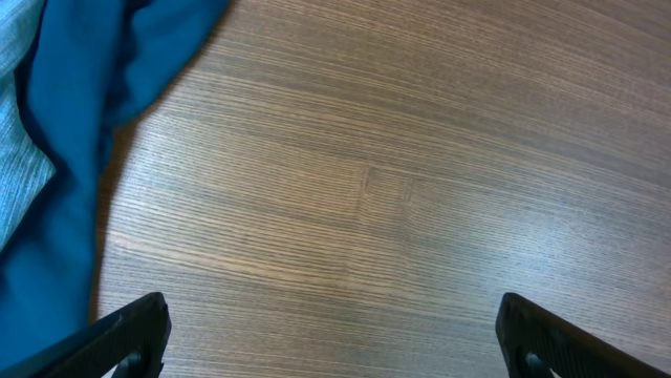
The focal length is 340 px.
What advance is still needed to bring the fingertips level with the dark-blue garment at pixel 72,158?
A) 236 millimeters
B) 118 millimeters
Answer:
B)
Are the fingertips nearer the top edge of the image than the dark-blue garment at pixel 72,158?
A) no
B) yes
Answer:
A)
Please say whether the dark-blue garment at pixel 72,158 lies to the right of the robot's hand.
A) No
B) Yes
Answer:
A)
